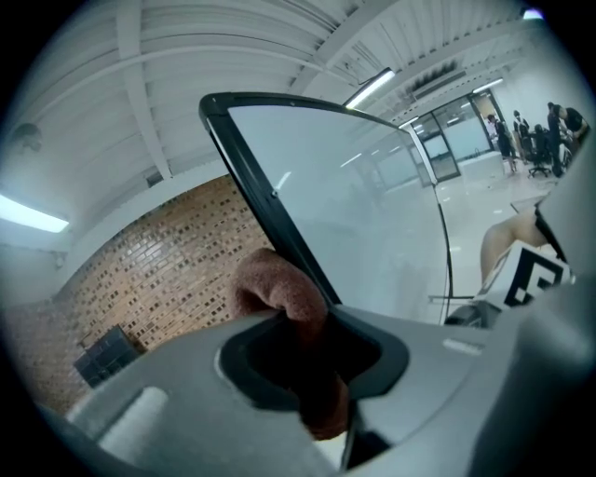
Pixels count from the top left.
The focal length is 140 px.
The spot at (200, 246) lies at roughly 1.25 metres from the camera.
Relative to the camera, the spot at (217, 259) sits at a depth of 1.33 metres.
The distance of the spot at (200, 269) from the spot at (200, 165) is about 1.15 metres.
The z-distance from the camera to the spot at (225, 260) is 1.38 metres.
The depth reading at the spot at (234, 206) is 1.50 metres.
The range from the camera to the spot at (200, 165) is 1.27 metres.
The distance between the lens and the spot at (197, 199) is 1.28 metres.
